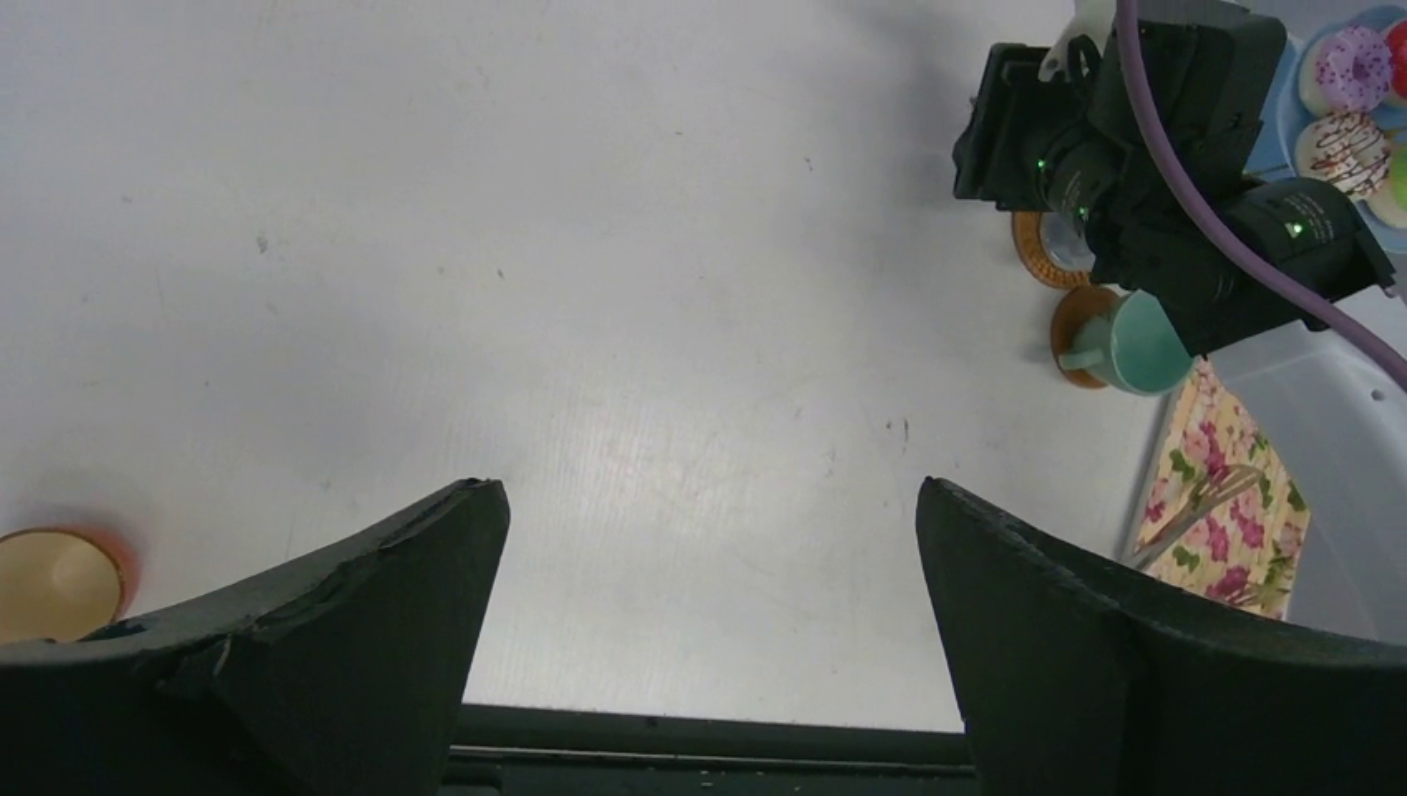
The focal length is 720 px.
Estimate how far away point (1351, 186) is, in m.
0.54
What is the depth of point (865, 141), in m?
0.54
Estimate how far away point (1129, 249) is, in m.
0.36
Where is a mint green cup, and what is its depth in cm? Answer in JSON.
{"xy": [1125, 349], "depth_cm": 54.8}
